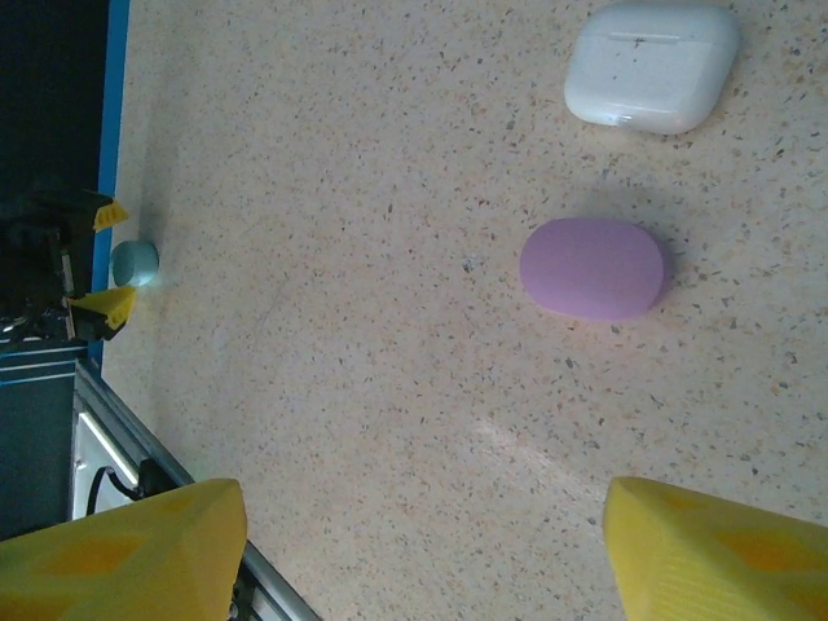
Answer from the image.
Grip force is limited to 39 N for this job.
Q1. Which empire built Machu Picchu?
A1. The Inca Empire built Machu Picchu.

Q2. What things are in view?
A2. White case, purple rounded object, small teal object, yellow-tipped grippers, speckled surface, cable.

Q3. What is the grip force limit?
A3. 39 N

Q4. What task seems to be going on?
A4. Grippers seem to be set up to pick up small objects from a speckled surface.

Q5. How long does the purple case at 594,268 measure from end to end?
A5. 5.9 centimeters

Q6. Looking at the purple case at 594,268, how wide is it?
A6. 4.1 centimeters

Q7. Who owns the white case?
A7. Can't tell from the photo.

